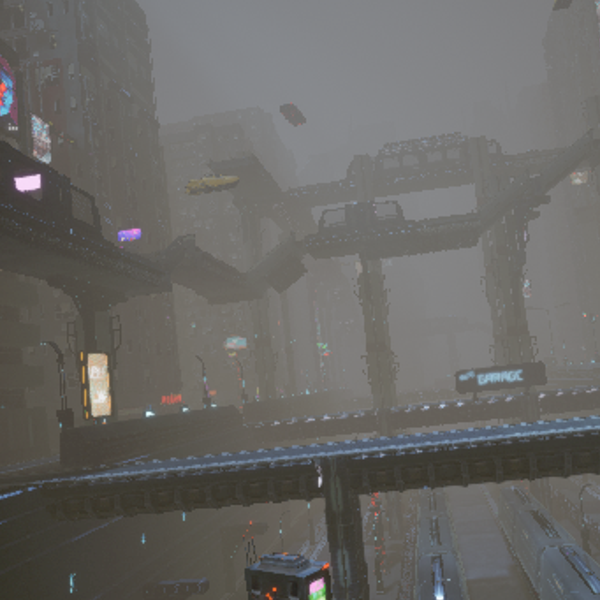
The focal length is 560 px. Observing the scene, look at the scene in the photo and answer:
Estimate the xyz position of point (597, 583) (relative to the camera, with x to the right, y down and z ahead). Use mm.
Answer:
(12692, 12117, 21833)

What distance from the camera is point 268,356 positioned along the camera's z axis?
75887 millimetres

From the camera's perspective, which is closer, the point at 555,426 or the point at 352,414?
the point at 555,426

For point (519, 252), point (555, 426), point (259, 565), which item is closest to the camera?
point (259, 565)

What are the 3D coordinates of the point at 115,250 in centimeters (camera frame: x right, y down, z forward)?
(-1090, -275, 3578)

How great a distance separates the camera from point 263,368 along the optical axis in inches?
2983

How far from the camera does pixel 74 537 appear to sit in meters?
26.7

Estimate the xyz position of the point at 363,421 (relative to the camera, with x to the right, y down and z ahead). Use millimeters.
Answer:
(6161, 11674, 52169)

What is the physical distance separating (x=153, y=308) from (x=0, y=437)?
2562 centimetres

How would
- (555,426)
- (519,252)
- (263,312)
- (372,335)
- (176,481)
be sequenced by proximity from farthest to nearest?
(263,312), (372,335), (519,252), (176,481), (555,426)

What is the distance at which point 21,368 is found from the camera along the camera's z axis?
4132cm

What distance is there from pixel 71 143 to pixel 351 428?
3503 centimetres

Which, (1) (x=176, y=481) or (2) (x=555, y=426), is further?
(1) (x=176, y=481)

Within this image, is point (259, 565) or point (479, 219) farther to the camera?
point (479, 219)

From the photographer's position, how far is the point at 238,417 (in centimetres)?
5276

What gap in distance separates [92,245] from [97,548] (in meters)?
16.0

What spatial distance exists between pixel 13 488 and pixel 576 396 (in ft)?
143

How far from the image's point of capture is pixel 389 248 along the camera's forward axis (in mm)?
58769

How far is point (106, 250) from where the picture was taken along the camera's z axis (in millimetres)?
34191

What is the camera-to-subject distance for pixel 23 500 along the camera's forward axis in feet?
78.4

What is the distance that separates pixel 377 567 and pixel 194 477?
67.0 ft

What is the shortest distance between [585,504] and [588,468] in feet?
131

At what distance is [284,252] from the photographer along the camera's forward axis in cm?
6054
